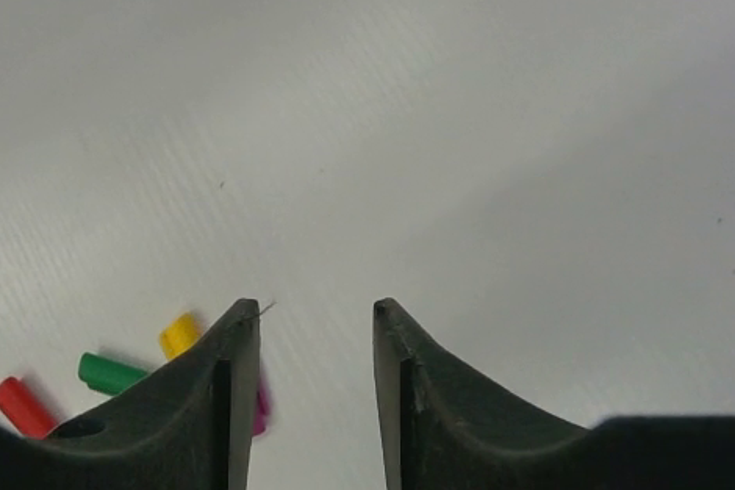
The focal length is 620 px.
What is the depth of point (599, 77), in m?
0.24
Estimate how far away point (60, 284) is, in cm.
25.3
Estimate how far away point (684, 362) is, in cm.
22.7
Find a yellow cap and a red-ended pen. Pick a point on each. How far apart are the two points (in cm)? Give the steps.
Yellow cap: pixel (179, 334), depth ≈ 23.9 cm
Red-ended pen: pixel (16, 399), depth ≈ 24.3 cm
Offset across the image ≈ 7.1 cm
Depth offset = 24.3 - 23.9 = 0.4 cm
Straight-line distance = √(offset across the image² + depth offset²) = √(7.1² + 0.4²) = 7.1 cm
